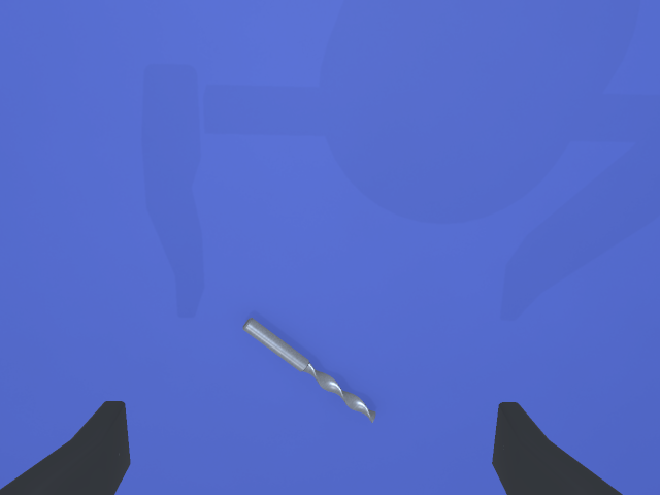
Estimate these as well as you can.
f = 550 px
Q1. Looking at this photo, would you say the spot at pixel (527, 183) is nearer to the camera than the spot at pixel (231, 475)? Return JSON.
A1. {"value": true}

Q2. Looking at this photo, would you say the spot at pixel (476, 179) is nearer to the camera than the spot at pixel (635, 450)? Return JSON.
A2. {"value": true}

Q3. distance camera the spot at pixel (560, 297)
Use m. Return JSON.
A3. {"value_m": 0.187}

